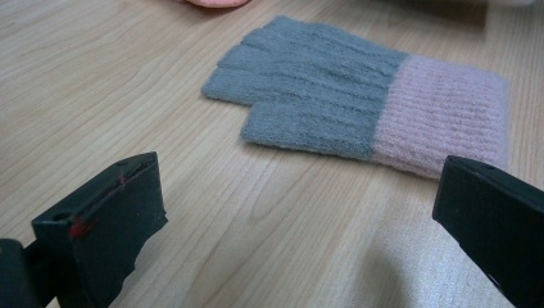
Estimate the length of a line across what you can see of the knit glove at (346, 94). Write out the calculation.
True span ~ 15.7 cm
Edge pixels: (216, 69), (505, 126)
Apparent span = sqrt((505 - 216)**2 + (126 - 69)**2) = 295 px
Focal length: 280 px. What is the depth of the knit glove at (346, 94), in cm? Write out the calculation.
Distance = focal length * true span / apparent span = 280 * 15.7 / 295 = 14.9 cm
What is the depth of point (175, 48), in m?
0.21
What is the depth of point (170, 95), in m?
0.17
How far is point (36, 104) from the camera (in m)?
0.17
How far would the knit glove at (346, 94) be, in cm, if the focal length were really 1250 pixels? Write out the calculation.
Distance = focal length * true span / apparent span = 1250 * 15.7 / 295 = 66.5 cm
